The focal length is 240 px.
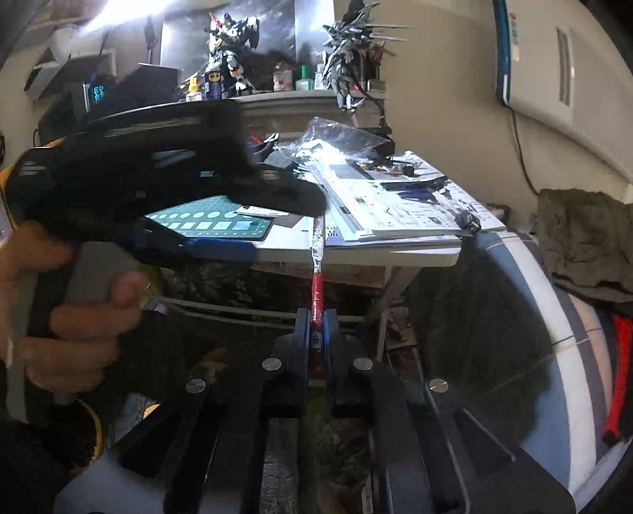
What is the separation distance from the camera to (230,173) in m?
0.080

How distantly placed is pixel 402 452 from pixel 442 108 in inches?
31.56

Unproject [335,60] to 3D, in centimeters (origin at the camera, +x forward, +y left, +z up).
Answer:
(36.4, -3.9, 38.4)

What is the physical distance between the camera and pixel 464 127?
1.910 feet

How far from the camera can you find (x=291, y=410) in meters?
0.064

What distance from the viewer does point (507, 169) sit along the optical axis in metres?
0.626

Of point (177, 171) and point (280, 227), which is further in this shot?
point (280, 227)

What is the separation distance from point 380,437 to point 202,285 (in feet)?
3.028

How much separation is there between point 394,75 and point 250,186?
0.707m

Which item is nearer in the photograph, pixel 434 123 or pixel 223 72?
pixel 223 72

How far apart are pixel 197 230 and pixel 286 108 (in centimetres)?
51.9

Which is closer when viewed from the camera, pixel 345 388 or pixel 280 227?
pixel 345 388

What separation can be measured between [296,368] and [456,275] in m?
0.575

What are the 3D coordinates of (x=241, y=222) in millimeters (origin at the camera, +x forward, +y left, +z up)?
(234, 75, 34)

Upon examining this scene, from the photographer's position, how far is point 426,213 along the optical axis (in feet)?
0.778

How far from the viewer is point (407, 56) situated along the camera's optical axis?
19.13 inches

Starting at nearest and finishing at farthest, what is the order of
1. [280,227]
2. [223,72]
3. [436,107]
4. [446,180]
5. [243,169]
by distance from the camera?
[243,169]
[280,227]
[446,180]
[223,72]
[436,107]

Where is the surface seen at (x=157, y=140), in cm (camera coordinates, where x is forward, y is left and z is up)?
(6.2, 5.3, 3.9)

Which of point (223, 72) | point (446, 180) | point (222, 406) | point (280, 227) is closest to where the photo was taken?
point (222, 406)

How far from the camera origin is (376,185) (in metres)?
0.300

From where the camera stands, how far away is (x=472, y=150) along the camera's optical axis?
0.620 m

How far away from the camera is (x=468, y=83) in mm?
491

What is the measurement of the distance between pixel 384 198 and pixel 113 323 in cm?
26.6
